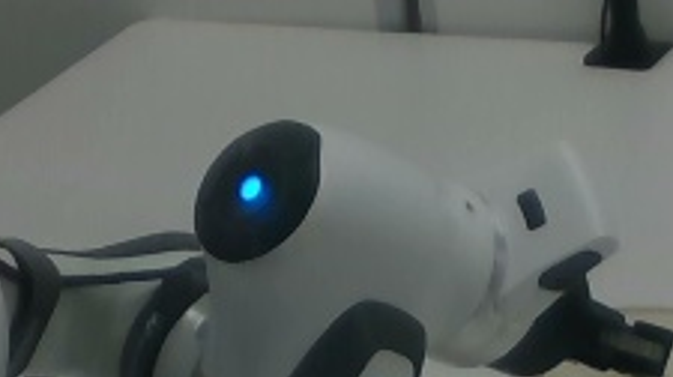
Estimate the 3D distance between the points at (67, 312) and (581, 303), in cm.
26.9
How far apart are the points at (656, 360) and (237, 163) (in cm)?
27.9
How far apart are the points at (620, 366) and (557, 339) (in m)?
0.10
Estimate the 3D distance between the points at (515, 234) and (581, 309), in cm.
8.2
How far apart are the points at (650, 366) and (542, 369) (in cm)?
6.0
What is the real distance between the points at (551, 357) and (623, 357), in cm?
9.5
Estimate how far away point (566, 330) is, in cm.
94.2
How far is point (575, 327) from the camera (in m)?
0.95
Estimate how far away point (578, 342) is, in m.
0.95
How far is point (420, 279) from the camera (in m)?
0.84
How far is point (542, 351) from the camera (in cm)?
94.0
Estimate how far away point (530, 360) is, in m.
0.94
